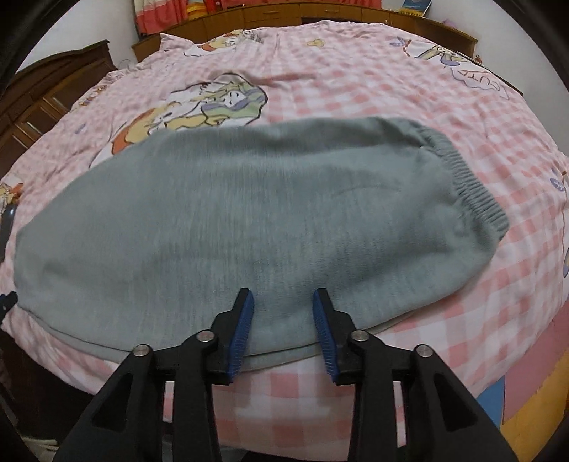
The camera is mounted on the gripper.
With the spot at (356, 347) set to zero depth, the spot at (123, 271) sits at six centimetres.
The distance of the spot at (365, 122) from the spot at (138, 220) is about twenty centimetres.
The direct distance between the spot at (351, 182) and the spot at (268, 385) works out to fourteen centimetres.
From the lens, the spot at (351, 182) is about fourteen centimetres away.
